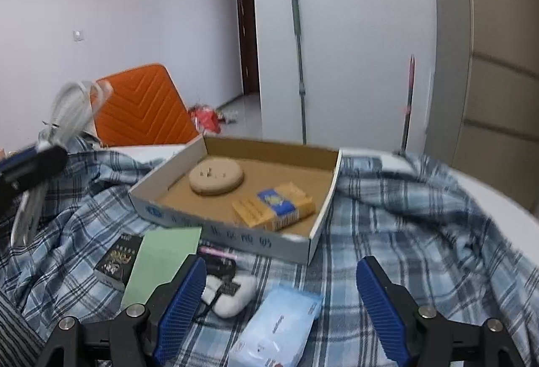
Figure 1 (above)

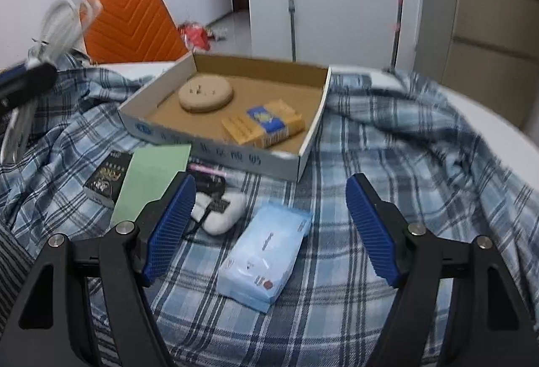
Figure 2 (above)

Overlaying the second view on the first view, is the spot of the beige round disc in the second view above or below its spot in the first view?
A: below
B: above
B
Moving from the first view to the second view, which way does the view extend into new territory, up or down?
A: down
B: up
A
